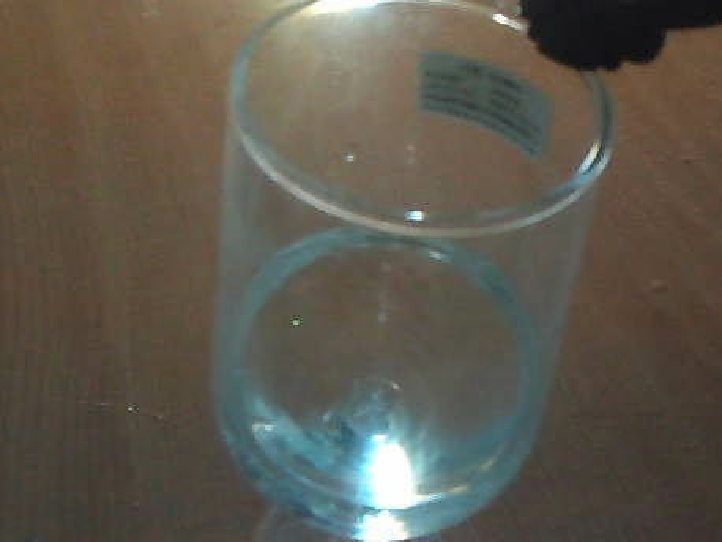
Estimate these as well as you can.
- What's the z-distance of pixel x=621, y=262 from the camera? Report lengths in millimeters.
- 381 millimeters
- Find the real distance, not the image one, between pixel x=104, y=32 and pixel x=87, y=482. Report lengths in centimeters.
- 31.8 centimeters
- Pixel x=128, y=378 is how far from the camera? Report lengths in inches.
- 12.8 inches
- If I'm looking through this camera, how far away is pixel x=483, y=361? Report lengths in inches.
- 13.1 inches
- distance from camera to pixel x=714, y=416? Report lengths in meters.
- 0.325 meters
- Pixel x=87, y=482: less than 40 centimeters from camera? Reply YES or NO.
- YES
